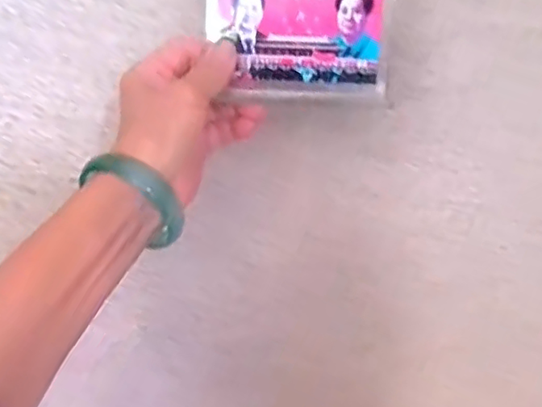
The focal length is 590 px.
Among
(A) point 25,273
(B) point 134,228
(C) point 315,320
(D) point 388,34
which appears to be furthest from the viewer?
(C) point 315,320

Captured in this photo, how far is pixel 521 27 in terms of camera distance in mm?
442

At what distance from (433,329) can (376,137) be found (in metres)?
0.190

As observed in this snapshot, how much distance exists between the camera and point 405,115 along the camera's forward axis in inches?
18.21

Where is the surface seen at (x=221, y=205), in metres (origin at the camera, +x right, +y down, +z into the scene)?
(-0.039, 0.002, 0.468)

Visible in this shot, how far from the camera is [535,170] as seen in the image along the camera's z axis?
48.2cm

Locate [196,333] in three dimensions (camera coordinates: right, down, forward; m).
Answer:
(-0.065, 0.114, 0.513)

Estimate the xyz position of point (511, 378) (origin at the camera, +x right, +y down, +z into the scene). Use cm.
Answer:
(23.1, 16.8, 54.7)

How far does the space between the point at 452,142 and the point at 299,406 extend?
27.6 centimetres

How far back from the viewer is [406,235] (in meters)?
0.501

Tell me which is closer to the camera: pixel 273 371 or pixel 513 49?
pixel 513 49

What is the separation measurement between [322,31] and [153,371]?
32.8 centimetres

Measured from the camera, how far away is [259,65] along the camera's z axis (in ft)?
1.237

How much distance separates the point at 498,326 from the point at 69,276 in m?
0.391

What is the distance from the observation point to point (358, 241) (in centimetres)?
50.0

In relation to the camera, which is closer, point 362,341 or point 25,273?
point 25,273

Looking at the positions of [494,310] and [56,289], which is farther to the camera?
[494,310]

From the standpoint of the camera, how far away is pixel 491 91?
0.459 m

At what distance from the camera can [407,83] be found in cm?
45.1

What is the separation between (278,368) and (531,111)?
30.9cm

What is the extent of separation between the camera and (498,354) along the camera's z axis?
53.7 centimetres

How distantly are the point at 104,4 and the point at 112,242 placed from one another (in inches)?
7.58

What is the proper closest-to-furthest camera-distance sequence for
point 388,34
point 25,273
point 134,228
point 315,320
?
point 25,273
point 134,228
point 388,34
point 315,320
